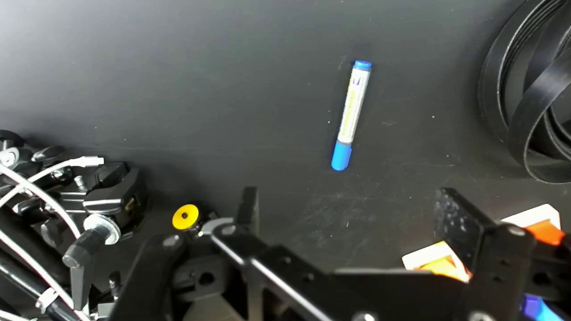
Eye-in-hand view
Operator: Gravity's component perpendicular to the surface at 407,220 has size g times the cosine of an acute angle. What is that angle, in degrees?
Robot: 0
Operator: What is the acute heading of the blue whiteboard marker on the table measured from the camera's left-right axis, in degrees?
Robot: 83
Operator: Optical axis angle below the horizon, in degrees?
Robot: 61
